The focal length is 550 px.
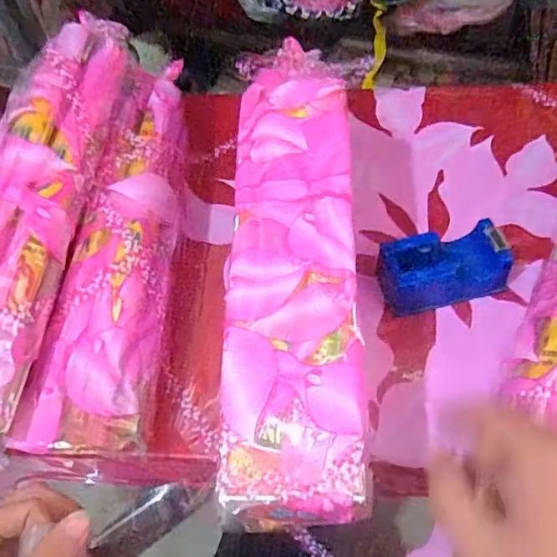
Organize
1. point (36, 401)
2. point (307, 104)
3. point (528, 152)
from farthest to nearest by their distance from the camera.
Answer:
point (528, 152) → point (307, 104) → point (36, 401)

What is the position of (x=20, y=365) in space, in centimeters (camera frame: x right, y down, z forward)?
(-18.0, 6.1, 38.2)

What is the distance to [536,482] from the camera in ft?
0.76

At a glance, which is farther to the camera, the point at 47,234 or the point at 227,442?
the point at 47,234

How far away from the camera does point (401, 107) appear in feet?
2.05

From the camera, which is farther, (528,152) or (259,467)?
(528,152)

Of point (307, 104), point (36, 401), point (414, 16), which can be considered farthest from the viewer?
point (414, 16)

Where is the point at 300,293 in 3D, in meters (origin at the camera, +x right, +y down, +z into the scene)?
(0.015, 0.010, 0.360)

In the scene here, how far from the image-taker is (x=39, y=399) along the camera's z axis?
0.39m

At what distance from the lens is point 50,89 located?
1.554ft

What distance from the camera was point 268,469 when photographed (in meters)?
0.31

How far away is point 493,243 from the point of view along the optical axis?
45.8 centimetres

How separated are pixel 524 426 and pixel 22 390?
0.33m

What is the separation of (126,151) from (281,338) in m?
0.27

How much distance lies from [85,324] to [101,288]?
0.104 ft

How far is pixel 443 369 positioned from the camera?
43.7cm

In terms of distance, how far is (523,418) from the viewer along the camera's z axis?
0.24 m

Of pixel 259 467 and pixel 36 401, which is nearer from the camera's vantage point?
pixel 259 467

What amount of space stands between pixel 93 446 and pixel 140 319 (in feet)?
0.32

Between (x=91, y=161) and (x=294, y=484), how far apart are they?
1.090 ft

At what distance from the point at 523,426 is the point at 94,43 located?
502 millimetres

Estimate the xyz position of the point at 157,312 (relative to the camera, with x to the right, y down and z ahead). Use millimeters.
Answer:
(-97, 27, 439)

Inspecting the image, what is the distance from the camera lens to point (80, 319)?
1.369 ft
